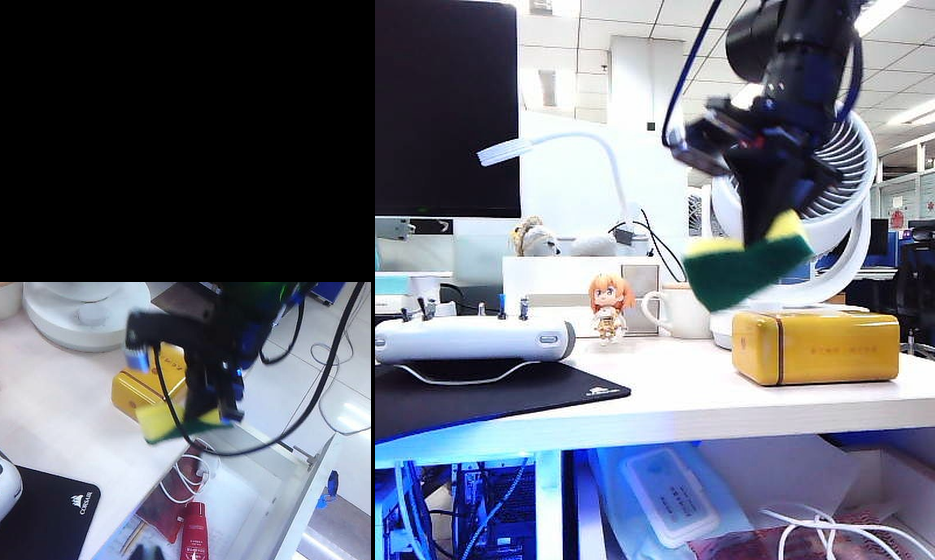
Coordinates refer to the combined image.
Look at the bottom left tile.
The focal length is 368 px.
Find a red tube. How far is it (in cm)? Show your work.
Position in the image: (195, 554)
Edge pixels: (180, 543), (207, 543)
Apparent span = 207 - 180 = 27 px
Physical span ~ 4.4 cm
Distance from the camera = focal length * physical span / apparent span = 368 * 4.4 / 27 = 60.0 cm
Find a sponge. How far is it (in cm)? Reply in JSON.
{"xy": [170, 421], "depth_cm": 39.5}
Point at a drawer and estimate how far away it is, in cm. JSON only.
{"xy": [287, 526], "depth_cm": 53.8}
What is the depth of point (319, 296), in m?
2.265
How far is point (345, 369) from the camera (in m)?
1.952
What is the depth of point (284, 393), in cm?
176.5
